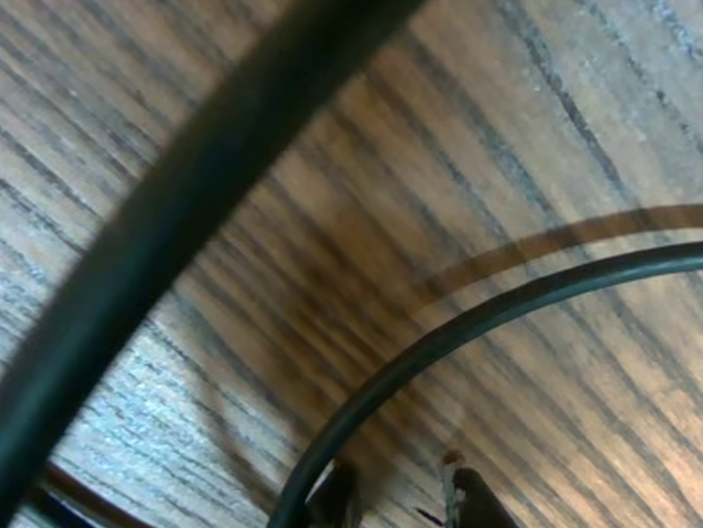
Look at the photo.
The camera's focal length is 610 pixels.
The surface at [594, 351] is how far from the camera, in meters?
0.09 meters or so.
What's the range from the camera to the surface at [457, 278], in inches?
The depth is 3 inches.
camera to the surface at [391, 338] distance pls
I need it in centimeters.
Looks like 8 centimeters.
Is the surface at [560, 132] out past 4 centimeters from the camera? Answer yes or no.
yes
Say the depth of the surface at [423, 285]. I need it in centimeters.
Roughly 8 centimeters from the viewpoint.
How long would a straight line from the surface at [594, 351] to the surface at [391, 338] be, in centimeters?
Close to 3 centimeters.
